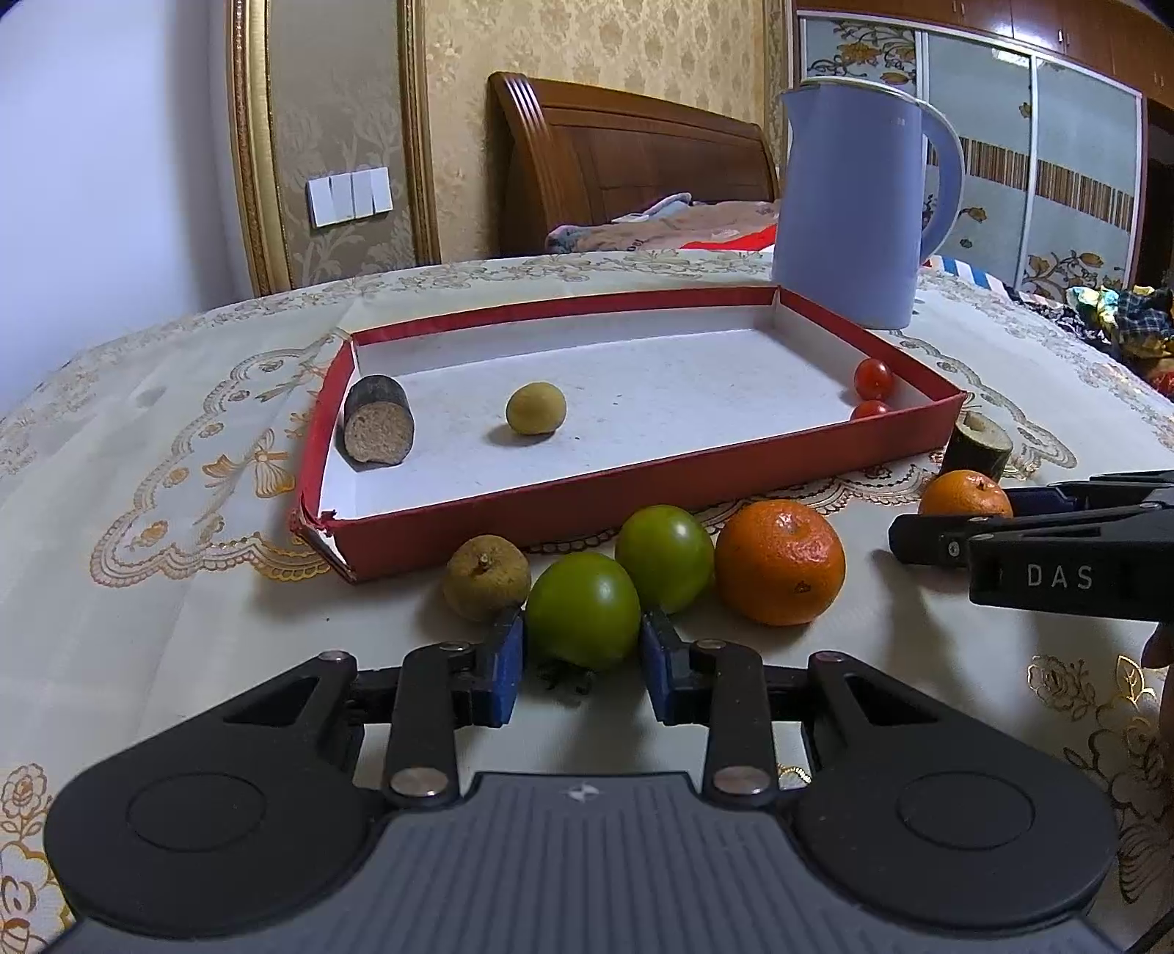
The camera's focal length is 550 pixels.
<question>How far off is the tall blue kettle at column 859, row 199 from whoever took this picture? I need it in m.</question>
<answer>0.385 meters</answer>
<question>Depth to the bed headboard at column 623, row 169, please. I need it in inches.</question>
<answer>53.5 inches</answer>
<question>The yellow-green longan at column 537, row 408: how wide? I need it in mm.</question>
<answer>29 millimeters</answer>
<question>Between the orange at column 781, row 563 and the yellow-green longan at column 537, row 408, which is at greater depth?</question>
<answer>the yellow-green longan</answer>
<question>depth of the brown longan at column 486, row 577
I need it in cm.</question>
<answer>16.3 centimeters</answer>
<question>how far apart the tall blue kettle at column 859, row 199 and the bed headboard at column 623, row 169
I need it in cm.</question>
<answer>117.5 centimeters</answer>
